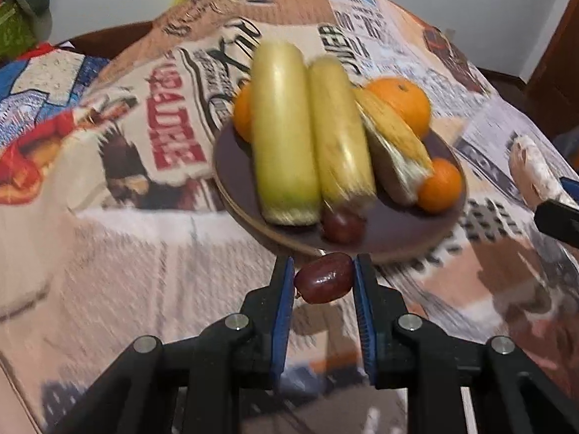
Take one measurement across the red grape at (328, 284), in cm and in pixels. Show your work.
Physical size ≈ 1.9 cm
Edges: (317, 258), (335, 300)
Size in pixels = √((335 − 317)² + (300 − 258)²) = 46 px
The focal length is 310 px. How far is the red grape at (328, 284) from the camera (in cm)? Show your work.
Depth = focal length × physical size ÷ size in pixels = 310 × 1.9 ÷ 46 = 12.8 cm
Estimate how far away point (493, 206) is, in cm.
23.6
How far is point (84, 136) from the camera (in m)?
0.193
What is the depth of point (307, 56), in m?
0.367
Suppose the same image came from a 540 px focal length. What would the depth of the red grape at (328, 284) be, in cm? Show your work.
Depth = focal length × physical size ÷ size in pixels = 540 × 1.9 ÷ 46 = 22.3 cm
